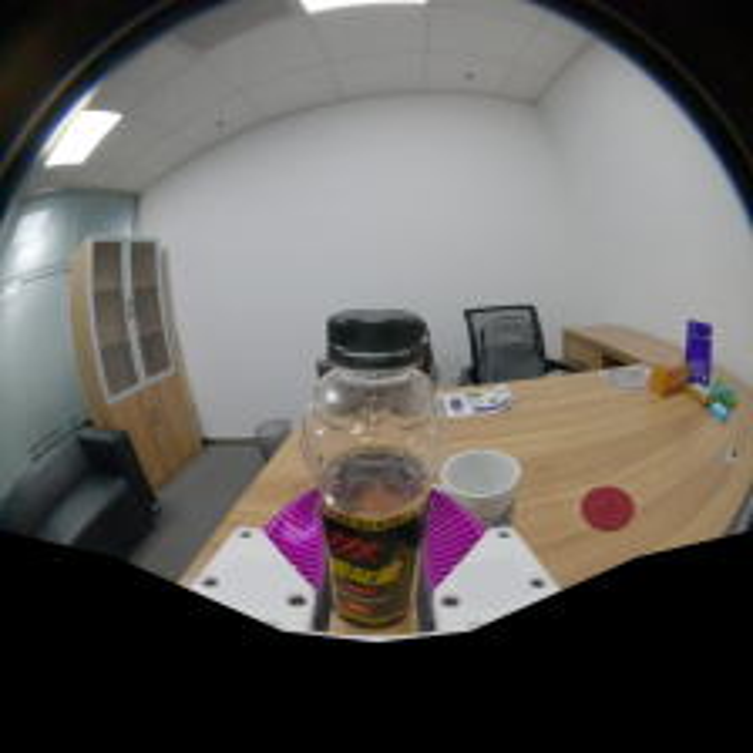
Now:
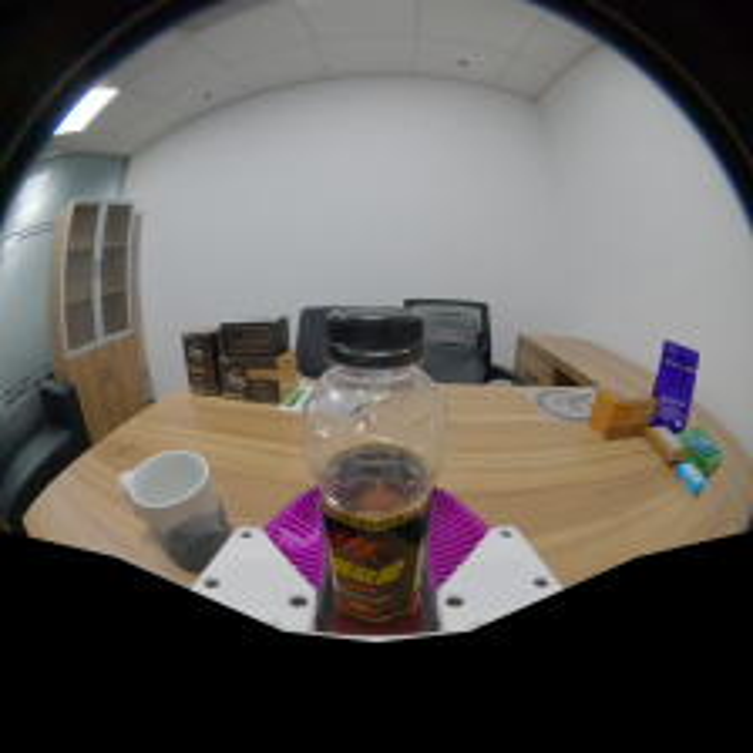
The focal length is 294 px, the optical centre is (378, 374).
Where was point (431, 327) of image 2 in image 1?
[495, 331]
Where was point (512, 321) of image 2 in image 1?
[551, 316]
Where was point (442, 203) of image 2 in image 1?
[475, 216]
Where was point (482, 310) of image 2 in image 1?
[531, 312]
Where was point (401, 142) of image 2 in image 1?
[428, 161]
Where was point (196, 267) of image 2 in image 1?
[240, 299]
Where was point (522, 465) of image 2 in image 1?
[626, 421]
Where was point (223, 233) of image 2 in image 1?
[265, 263]
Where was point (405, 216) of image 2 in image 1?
[444, 232]
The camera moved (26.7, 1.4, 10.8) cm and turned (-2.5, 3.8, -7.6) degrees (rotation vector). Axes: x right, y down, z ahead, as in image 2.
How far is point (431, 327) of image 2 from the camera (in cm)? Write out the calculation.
In image 1: (495, 331)
Lens distortion: too large to triangulate
Depth ≈ 124.9 cm
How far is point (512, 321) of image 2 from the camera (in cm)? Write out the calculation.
In image 1: (551, 316)
Lens distortion: too large to triangulate
Depth ≈ 166.7 cm
